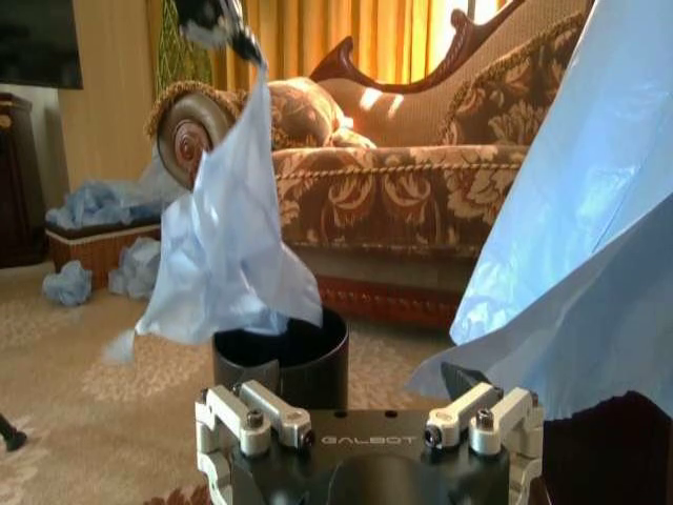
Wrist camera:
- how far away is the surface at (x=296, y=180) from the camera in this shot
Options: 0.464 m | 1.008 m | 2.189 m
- 1.008 m
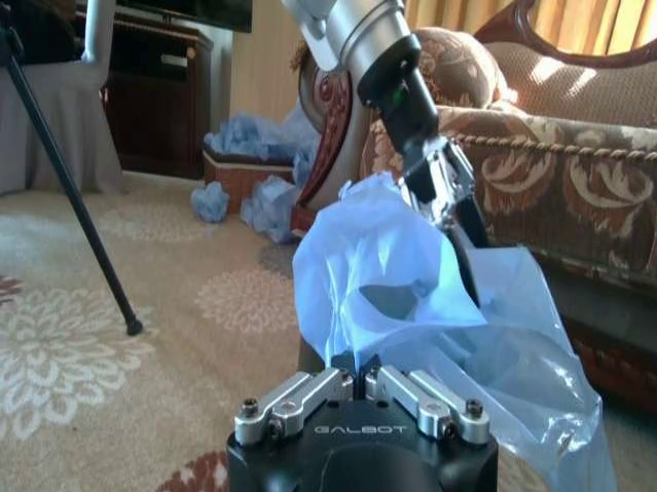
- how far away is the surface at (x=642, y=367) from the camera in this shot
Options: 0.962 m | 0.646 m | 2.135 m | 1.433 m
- 0.646 m
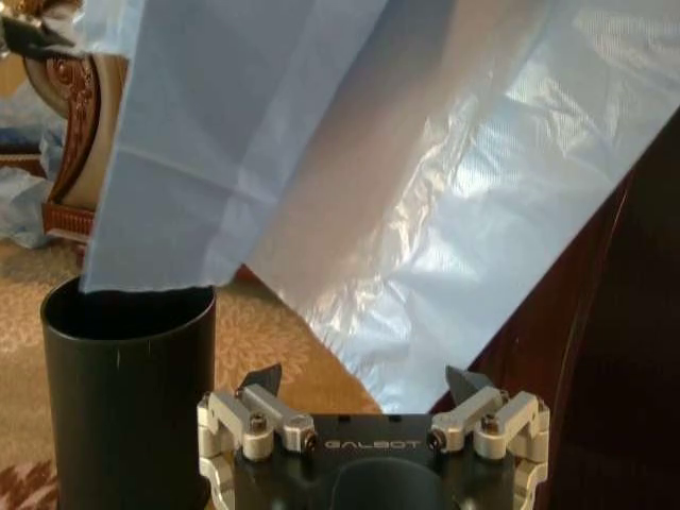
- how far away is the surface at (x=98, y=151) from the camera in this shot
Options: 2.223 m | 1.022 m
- 1.022 m
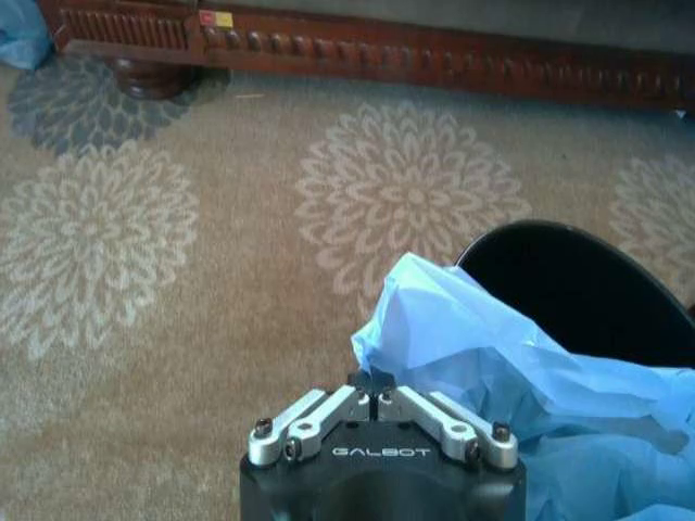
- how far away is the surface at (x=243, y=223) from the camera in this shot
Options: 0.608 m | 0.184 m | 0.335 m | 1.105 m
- 0.608 m
